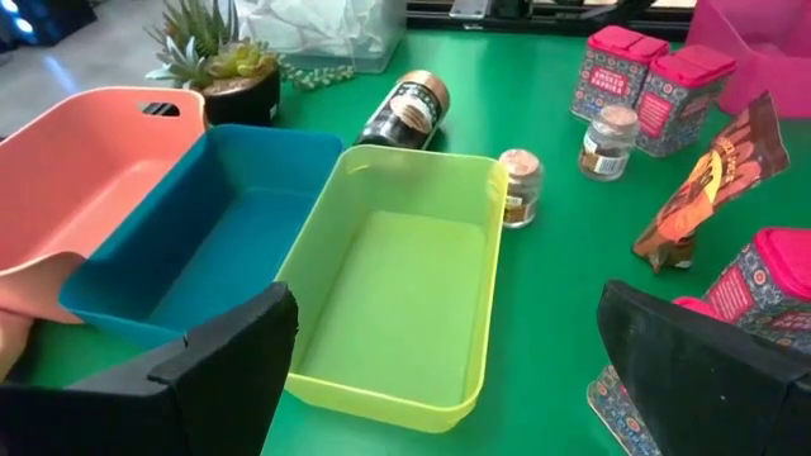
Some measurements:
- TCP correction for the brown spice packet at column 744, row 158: 7.2 in right; 0.6 in up
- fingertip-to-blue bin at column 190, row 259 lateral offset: 7.5 in left
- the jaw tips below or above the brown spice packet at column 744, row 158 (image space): below
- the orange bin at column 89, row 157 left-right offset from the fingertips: 12.3 in left
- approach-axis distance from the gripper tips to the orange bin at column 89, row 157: 11.2 in
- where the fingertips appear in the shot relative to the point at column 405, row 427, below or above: above
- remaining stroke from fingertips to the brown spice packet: 5.5 in
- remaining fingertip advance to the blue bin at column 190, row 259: 8.4 in
